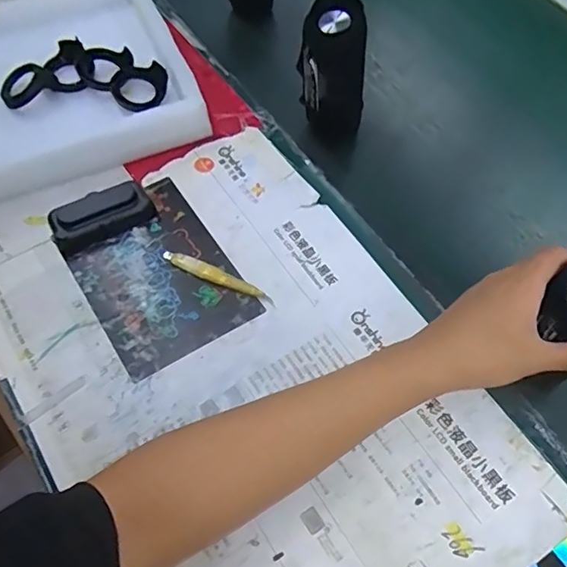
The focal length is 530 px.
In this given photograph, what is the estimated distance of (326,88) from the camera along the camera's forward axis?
0.626 metres

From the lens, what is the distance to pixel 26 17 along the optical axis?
0.738 m

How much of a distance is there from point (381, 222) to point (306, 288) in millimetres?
314

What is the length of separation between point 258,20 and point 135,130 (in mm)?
315

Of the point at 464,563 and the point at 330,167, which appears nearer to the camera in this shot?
the point at 464,563

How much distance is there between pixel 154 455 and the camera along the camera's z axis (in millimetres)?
354

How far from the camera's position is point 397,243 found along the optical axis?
85.0cm

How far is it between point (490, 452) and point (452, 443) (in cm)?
3.5

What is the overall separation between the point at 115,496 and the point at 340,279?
31.1cm

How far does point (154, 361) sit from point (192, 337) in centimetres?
4.2

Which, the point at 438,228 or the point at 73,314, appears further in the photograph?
the point at 438,228

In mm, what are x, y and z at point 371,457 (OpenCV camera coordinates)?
(78, 155, 454)

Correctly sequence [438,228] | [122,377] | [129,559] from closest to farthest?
[129,559] < [122,377] < [438,228]

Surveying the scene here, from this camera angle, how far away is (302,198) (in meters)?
0.610

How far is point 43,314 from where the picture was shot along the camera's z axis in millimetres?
538

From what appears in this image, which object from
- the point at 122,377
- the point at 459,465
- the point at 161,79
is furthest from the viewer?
the point at 161,79

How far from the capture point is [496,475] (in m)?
0.444

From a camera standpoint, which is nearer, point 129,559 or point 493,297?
point 129,559

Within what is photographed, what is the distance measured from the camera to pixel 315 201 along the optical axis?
2.001ft

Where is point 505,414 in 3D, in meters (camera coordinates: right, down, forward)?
(0.206, 0.121, 0.473)

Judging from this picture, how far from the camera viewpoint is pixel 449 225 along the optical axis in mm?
855

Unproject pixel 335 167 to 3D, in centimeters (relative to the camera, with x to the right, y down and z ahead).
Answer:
(7.0, -15.0, 71.9)

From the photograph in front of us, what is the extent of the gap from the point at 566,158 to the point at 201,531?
0.765 metres
